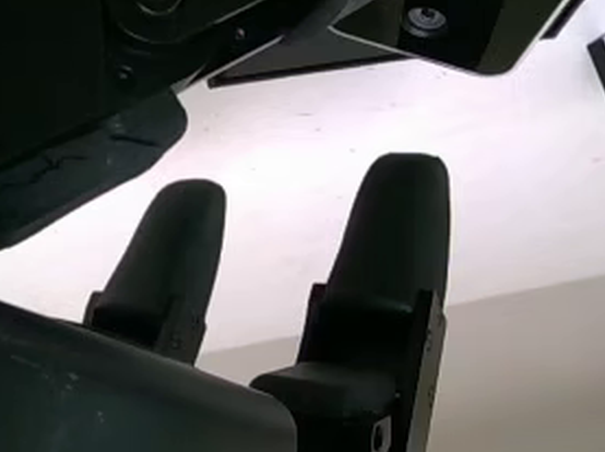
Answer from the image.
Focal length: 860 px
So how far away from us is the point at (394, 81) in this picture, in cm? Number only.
30.7
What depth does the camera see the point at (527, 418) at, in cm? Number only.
102.7
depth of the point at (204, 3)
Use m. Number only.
0.086
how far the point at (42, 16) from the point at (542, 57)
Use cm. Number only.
26.7
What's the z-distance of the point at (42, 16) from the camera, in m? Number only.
0.080
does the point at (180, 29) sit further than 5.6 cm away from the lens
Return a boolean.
true
